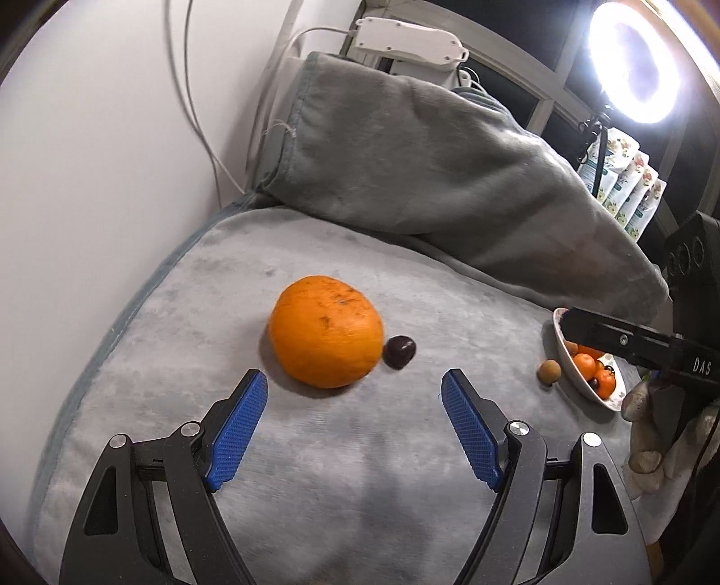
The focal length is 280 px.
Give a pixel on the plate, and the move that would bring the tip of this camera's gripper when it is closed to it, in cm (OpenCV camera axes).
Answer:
[580, 383], offset (25.7, 6.1, 9.4)

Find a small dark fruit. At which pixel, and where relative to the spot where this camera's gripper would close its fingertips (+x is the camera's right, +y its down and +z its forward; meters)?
[398,351], offset (0.033, 0.004, 0.068)

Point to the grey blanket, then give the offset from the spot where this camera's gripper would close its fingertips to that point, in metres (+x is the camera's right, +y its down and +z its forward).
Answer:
(314, 450), offset (-0.022, 0.049, 0.006)

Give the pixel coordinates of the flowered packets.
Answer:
(627, 187)

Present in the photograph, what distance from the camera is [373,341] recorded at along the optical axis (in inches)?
6.25

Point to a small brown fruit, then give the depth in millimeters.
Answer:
(550, 372), 231 millimeters

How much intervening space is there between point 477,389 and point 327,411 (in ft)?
0.42

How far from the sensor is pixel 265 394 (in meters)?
0.11

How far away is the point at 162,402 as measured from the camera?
12.1 cm

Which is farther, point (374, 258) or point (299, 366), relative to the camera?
point (374, 258)

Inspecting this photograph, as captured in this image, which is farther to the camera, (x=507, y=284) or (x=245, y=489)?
(x=507, y=284)

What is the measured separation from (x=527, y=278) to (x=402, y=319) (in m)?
0.25

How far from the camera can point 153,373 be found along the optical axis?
0.13 m

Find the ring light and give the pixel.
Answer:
[635, 62]

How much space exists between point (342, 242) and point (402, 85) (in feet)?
0.63

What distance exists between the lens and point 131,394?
11.4 cm

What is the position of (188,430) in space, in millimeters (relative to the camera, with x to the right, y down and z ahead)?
(-53, 42, 69)

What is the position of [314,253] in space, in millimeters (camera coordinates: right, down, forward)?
(-39, -45, 269)

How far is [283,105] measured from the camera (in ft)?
0.78

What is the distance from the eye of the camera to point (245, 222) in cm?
26.3

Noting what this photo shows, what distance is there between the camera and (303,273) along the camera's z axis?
0.798 ft

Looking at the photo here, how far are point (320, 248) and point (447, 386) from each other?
0.669 feet

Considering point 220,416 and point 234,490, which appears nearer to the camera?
point 220,416
